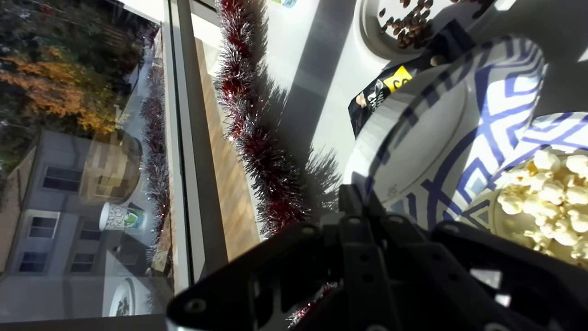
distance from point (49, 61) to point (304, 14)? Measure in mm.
3237
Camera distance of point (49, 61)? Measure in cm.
294.6
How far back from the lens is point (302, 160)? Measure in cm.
54.5
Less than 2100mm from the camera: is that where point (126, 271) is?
yes
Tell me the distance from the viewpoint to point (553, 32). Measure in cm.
29.8
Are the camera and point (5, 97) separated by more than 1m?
yes
